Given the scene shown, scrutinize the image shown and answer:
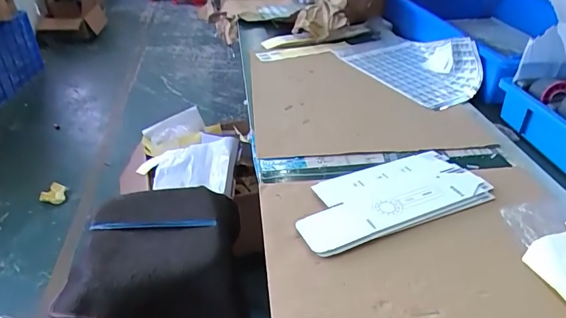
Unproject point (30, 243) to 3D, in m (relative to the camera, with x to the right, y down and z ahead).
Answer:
(-0.933, 0.312, 1.508)

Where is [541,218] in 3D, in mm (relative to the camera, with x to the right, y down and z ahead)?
(332, 76, 528)

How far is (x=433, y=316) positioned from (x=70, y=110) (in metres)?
2.67

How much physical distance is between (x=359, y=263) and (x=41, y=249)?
1.41 metres

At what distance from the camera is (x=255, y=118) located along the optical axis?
2.887ft

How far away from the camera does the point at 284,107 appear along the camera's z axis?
31.42 inches

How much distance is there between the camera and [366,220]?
0.52 metres

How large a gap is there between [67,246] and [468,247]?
147.0 centimetres

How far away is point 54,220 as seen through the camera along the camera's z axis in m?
1.59

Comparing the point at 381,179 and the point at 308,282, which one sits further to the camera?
the point at 381,179

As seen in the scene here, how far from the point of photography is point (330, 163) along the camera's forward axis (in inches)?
26.08

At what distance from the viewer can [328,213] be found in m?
0.53

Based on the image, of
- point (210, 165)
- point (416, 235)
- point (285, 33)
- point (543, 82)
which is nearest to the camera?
point (416, 235)

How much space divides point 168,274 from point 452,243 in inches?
21.02

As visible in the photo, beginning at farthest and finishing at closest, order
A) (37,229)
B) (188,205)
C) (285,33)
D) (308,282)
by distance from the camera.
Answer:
1. (37,229)
2. (285,33)
3. (188,205)
4. (308,282)

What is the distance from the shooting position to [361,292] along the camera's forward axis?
448 millimetres

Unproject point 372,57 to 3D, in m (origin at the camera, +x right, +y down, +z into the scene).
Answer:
(0.224, -0.252, 1.017)

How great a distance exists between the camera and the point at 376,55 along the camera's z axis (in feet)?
3.38

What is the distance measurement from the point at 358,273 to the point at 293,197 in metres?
0.15

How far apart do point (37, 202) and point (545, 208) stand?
175.4cm

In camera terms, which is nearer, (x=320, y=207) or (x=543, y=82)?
(x=320, y=207)

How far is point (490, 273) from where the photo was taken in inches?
18.57

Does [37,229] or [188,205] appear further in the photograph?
[37,229]
